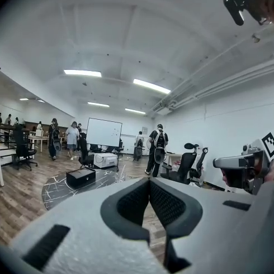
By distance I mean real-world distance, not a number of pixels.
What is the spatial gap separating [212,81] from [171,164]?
12.585 ft

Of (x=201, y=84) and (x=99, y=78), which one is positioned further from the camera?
(x=99, y=78)

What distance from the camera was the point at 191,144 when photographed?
52.95 inches

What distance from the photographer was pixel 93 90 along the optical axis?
4.070 meters

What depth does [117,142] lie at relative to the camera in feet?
10.204

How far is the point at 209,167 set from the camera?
1909 millimetres

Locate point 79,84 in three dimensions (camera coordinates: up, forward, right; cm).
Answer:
(258.7, 343.0, -291.6)

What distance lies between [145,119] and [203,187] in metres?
5.411

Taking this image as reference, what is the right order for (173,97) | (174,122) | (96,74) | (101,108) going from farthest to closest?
(101,108) > (174,122) > (173,97) > (96,74)

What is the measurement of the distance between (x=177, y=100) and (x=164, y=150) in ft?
7.930

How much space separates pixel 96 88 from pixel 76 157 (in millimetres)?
3532

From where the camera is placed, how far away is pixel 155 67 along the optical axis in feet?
7.730

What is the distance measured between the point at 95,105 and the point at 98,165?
509.6 cm

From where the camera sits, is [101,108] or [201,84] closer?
[201,84]

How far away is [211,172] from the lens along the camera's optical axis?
180.5 cm

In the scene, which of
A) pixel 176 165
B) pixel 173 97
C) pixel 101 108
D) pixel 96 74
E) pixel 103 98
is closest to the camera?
pixel 96 74

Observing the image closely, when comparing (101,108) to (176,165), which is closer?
(176,165)

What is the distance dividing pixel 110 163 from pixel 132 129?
4.322 m

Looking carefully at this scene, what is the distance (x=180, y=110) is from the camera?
3.617 metres

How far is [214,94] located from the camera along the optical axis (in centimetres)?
192.9

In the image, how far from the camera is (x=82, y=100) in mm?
4927

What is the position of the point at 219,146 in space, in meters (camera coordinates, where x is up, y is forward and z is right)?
(-0.287, 1.711, 2.290)

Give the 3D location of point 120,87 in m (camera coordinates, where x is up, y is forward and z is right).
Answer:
(2.361, 3.703, -0.832)
